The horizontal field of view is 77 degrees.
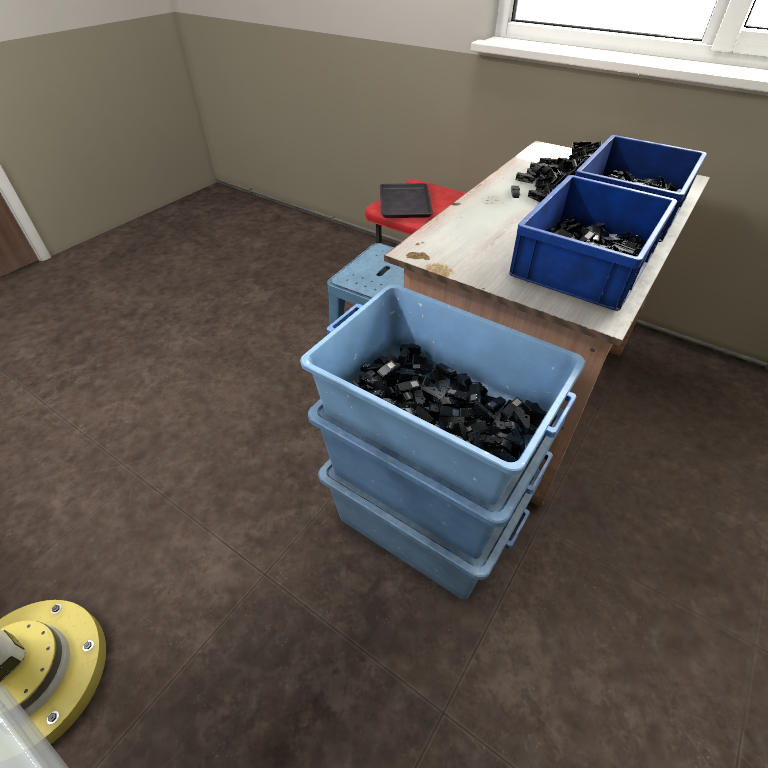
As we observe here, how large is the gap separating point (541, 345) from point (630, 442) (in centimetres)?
90.9

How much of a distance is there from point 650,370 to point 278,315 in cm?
165.7

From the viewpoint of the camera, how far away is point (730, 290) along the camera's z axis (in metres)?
1.93

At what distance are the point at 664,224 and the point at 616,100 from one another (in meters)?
0.95

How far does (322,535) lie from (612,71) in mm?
1889

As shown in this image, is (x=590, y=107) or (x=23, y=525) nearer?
(x=23, y=525)

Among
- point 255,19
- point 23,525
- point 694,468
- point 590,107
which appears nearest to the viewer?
point 23,525

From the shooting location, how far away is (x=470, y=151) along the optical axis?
2.20 m

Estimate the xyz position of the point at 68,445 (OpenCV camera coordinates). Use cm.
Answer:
(-114.3, 22.3, 176.0)

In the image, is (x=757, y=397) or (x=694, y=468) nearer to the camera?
(x=694, y=468)

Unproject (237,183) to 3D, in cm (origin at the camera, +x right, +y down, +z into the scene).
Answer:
(-98.5, -134.8, 326.4)

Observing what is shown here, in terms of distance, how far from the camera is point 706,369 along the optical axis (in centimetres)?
202.9

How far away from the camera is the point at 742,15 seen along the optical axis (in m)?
1.51

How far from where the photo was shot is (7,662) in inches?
44.17

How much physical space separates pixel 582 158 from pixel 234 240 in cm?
194.6

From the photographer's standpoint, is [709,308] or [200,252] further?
[200,252]

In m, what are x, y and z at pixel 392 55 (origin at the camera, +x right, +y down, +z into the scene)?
(0.038, -1.454, 2.150)

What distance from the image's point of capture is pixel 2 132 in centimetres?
229.5

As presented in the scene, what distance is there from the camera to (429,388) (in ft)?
3.86

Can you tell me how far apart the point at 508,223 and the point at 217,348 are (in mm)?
1360

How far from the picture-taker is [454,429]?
1.08 m

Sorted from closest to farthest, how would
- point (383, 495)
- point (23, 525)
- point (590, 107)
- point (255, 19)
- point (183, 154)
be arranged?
1. point (383, 495)
2. point (23, 525)
3. point (590, 107)
4. point (255, 19)
5. point (183, 154)

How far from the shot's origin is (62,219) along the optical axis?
266.3 cm
